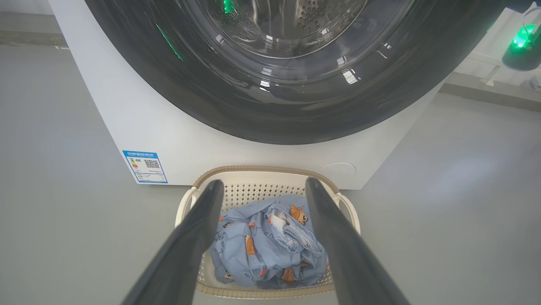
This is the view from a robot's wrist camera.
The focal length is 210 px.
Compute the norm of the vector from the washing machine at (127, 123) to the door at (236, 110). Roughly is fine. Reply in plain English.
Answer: Around 20 centimetres, point to point.
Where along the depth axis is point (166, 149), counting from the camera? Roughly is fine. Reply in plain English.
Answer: 41 centimetres from the camera.
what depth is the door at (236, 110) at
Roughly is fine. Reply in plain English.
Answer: Maybe 32 centimetres.
